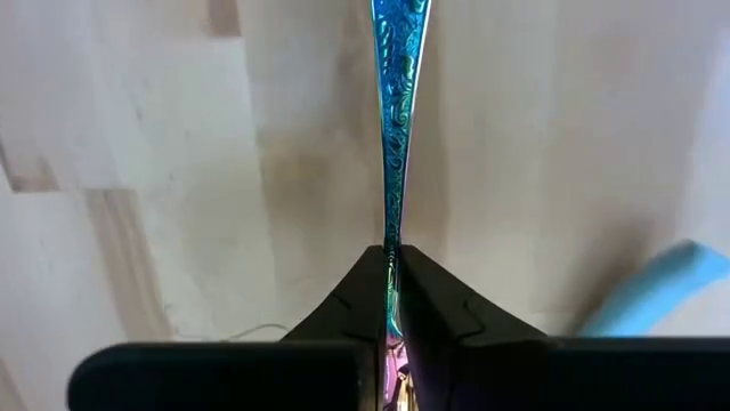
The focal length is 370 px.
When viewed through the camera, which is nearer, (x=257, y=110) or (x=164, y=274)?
(x=257, y=110)

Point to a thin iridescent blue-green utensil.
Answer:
[398,103]

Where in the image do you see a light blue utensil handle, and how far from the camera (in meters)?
(668, 284), 0.127 meters

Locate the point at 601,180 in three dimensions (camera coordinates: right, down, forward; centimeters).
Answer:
(8.2, -0.8, 12.7)

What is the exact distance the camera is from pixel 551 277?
14.1 cm

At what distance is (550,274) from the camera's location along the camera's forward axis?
0.140 m

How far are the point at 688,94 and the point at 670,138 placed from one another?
1.4 centimetres

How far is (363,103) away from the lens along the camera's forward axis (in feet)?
0.388

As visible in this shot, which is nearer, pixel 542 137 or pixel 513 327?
pixel 513 327

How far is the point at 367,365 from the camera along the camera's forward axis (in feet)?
0.134

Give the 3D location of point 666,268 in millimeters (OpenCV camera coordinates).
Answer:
(106, 22, 128)

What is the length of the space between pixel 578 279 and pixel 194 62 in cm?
15.6

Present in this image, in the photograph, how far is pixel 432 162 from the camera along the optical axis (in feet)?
0.414

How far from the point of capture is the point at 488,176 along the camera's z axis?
0.127 metres

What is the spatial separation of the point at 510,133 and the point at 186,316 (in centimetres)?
14.0

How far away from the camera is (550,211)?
13.1 cm

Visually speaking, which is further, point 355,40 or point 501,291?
point 501,291

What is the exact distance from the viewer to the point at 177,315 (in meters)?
0.148

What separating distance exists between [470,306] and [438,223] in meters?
0.066
